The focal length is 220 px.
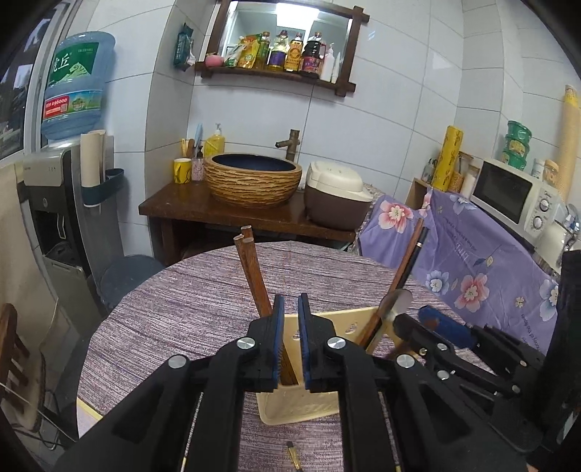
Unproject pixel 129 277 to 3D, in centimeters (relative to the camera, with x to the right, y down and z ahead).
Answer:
(-62.1, 12.8, 68.4)

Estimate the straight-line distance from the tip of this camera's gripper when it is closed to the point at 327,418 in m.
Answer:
0.227

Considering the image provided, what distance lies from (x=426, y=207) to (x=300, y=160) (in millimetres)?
680

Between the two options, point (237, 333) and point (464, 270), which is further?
point (464, 270)

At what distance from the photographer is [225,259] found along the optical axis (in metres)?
0.488

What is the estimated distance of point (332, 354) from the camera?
0.072m

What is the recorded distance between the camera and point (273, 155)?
1.053 meters

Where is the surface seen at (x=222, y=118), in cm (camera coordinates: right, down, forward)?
(-33.5, -61.3, 93.2)

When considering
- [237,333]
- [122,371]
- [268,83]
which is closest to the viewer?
[122,371]

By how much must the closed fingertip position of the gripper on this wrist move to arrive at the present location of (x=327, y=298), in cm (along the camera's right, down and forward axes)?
(7.5, 7.7, 31.1)

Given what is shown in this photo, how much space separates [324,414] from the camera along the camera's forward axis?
0.756 feet

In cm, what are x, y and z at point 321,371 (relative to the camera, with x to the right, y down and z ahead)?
(1.0, 4.4, 6.7)

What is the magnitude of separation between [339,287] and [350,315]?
0.272 m

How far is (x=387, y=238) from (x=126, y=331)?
2.597ft

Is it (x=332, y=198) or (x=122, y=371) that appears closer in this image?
(x=122, y=371)

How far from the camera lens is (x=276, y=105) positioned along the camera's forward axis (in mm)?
923

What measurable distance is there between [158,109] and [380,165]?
1.104m

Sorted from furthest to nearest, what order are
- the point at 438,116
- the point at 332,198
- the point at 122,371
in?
1. the point at 438,116
2. the point at 332,198
3. the point at 122,371

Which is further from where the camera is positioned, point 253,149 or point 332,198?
point 253,149

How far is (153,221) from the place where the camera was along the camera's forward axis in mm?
779

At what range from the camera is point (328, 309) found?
0.416 meters

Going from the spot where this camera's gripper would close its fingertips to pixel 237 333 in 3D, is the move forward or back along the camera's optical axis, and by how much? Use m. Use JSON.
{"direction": "forward", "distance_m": 0.200}

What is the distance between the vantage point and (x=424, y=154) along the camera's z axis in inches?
41.91

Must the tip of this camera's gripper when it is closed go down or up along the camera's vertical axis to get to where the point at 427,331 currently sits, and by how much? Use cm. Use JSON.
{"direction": "down", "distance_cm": 2.3}

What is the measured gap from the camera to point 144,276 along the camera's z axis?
0.714 m

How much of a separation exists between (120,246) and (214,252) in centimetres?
64.3

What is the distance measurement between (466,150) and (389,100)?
0.518 m
